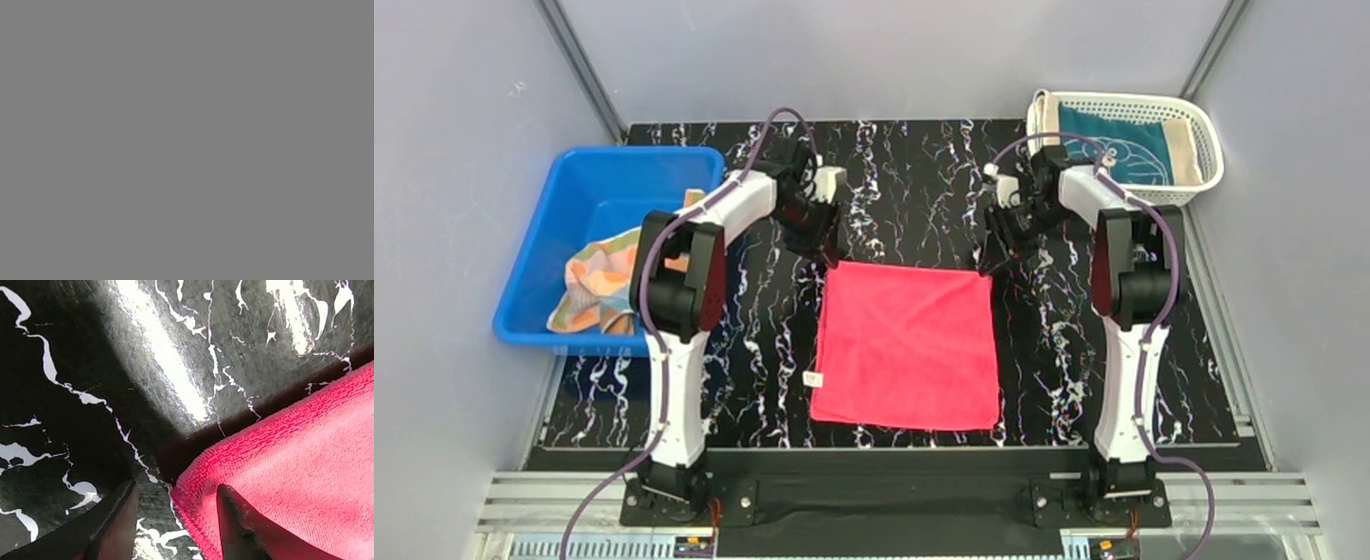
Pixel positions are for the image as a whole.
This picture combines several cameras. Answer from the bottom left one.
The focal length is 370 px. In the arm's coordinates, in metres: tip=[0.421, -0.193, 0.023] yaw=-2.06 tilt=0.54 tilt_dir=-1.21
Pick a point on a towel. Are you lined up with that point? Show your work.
Towel: at (350, 460)
Where the gripper would land: (173, 486)
Error right in the picture ≈ 0.087 m
Error up in the picture ≈ 0.001 m
Picture right, in the arm's axes = (cos(yaw), sin(yaw)) = (cos(-2.06), sin(-2.06)) = (-0.470, -0.883)
Picture up, in the arm's axes = (-sin(yaw), cos(yaw)) = (0.883, -0.470)
Move = error right × picture right + error up × picture up = 0.087 × (-0.470, -0.883) + 0.001 × (0.883, -0.470) = (-0.040, -0.077) m
New position = tip + move = (0.421, -0.193) + (-0.040, -0.077) = (0.381, -0.270) m
Distance to move = √((-0.040)² + (-0.077)²) = 0.087 m
Lined up (within 0.02 m)? 0.087 ≥ 0.02, so no
